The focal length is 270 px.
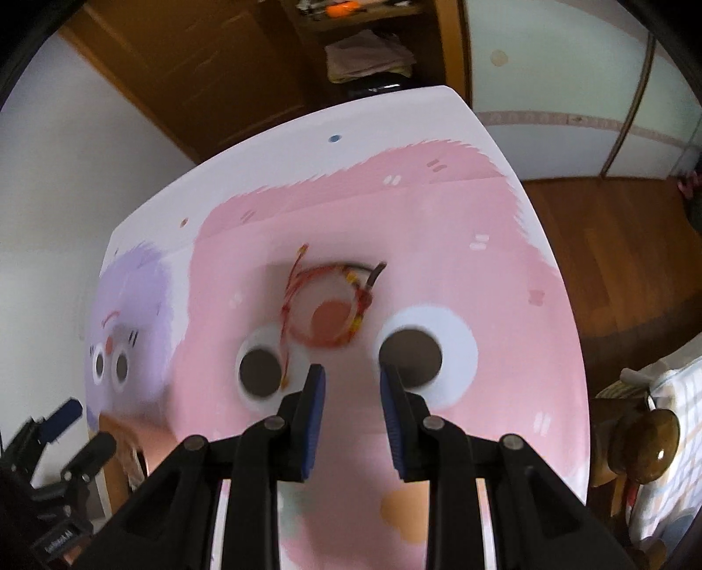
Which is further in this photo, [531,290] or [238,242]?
[238,242]

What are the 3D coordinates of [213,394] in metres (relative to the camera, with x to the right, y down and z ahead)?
(-0.120, 0.080, 0.201)

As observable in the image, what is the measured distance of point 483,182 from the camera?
19.1cm

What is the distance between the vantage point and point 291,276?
0.212 m

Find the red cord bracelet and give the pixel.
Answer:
(327,304)

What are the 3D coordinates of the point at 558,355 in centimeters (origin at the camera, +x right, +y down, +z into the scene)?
(13.8, 3.6, 13.8)

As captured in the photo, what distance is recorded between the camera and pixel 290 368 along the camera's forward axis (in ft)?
0.619

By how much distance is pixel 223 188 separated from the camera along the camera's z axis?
0.283 meters

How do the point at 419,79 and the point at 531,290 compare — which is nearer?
the point at 531,290

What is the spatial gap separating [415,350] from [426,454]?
0.102 meters

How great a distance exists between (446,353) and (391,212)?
4.58 inches

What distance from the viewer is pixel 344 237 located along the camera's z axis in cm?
21.0

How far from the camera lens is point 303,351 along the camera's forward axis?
0.622ft

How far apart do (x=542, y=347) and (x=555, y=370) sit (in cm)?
1.9

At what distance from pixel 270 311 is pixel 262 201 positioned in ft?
0.403

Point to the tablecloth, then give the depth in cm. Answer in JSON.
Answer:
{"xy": [505, 245], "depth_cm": 17.1}

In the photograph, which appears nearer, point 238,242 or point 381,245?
point 381,245

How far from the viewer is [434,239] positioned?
0.617ft

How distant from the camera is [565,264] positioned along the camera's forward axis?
74.5cm
